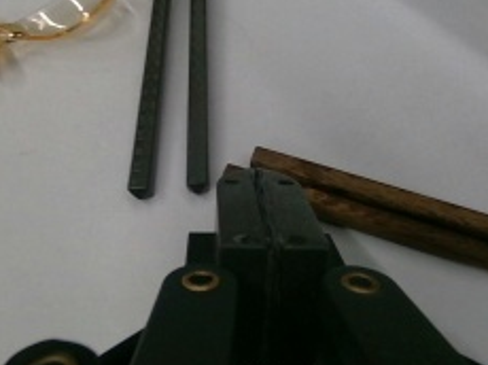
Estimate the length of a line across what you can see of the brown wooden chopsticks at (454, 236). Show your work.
True size ≈ 1.3 cm
Edges: (448, 258), (464, 207)
Size in pixels = √((464 − 448)² + (258 − 207)²) = 53 px
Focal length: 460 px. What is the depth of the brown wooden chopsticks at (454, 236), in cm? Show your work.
Depth = focal length × true size / size in pixels = 460 × 1.3 / 53 = 11.3 cm
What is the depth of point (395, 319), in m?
0.061
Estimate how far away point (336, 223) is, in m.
0.117
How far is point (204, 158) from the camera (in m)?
0.127
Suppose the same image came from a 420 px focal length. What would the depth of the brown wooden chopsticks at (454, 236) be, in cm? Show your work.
Depth = focal length × true size / size in pixels = 420 × 1.3 / 53 = 10.3 cm
